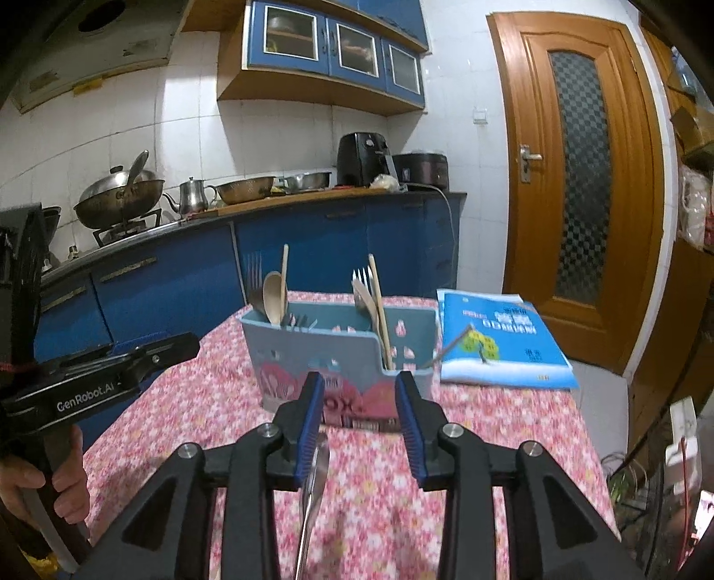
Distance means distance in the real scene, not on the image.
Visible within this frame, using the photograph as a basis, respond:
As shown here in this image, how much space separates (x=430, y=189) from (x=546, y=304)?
821 mm

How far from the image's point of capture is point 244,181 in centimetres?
74.9

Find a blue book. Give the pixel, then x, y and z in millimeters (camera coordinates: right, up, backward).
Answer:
[499,341], at (212, -46, -370)

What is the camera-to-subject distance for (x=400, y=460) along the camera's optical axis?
220 mm

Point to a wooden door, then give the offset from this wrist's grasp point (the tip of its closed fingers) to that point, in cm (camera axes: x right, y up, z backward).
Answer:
(575, 178), offset (99.1, 63.9, -71.0)

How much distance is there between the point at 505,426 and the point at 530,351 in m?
0.15

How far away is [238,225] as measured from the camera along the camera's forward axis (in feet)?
2.03

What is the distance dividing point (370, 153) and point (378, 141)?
3.39 inches

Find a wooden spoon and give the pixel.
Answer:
[274,292]

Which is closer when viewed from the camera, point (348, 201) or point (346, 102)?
point (348, 201)

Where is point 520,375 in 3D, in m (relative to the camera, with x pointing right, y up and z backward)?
(0.205, -0.082, -0.294)

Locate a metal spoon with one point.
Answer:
(314, 481)

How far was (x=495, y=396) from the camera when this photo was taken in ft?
0.92

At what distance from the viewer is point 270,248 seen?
70.4 centimetres

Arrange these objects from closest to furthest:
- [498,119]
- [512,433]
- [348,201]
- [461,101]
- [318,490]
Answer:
1. [318,490]
2. [512,433]
3. [348,201]
4. [498,119]
5. [461,101]

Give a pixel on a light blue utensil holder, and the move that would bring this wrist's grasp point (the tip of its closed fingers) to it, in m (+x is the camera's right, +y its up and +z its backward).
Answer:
[338, 357], offset (-0.017, -0.003, -0.100)

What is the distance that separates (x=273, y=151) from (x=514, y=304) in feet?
3.83

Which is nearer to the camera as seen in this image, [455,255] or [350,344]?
[350,344]

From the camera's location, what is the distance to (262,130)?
995 mm

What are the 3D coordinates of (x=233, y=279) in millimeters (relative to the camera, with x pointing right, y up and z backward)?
(-320, 81, -650)

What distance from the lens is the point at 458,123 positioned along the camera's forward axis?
1197 mm

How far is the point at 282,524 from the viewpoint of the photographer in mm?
163
